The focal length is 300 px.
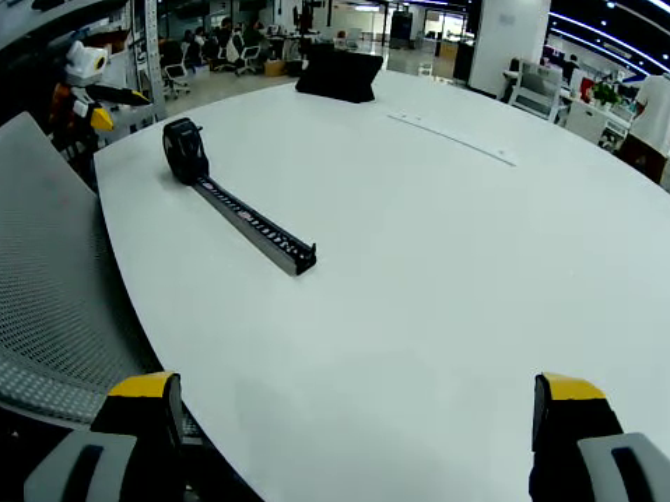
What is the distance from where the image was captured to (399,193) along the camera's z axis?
14.84 inches

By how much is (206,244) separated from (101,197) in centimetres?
26.7

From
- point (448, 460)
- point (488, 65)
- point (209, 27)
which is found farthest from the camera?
point (209, 27)

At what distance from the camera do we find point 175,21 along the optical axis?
12.438ft

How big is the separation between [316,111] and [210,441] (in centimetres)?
65.5

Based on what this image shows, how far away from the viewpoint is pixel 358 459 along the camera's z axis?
0.514ft

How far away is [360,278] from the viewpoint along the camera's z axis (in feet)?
0.887

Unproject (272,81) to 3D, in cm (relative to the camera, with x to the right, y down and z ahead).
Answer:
(-94.0, -244.7, 375.2)

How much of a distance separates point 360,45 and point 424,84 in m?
5.083

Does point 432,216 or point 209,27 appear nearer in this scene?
point 432,216

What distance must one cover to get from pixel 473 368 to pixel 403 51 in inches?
249.73

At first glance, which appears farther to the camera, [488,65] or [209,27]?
[209,27]

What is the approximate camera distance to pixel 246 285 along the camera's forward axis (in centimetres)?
26.0

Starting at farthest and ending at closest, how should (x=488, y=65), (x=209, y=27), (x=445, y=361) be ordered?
(x=209, y=27), (x=488, y=65), (x=445, y=361)

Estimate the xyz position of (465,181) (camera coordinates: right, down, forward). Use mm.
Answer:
(199, -106, 415)

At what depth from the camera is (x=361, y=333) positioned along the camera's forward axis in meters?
0.228

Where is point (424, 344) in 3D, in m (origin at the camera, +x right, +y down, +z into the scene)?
(0.070, 0.075, 0.220)

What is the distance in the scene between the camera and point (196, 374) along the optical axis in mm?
194

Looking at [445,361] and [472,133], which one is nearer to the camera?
[445,361]

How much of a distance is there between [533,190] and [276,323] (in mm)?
452

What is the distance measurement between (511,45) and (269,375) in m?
5.514

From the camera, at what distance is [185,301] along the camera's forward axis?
9.57 inches

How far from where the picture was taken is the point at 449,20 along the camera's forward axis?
4.385 m
